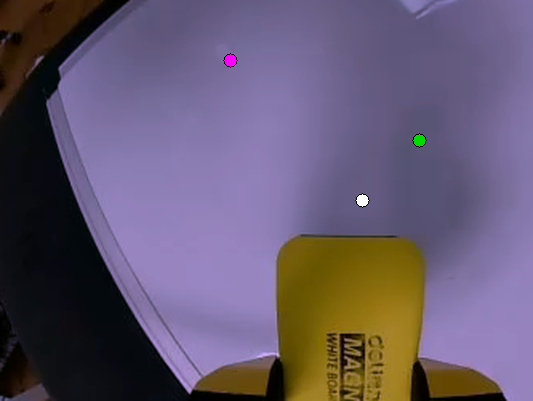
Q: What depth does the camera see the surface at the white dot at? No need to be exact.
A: 18 centimetres
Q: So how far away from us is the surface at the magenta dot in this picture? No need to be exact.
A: 21 centimetres
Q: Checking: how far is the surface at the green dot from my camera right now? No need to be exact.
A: 17 centimetres
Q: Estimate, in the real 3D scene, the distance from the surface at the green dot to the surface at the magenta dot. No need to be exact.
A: 13 centimetres
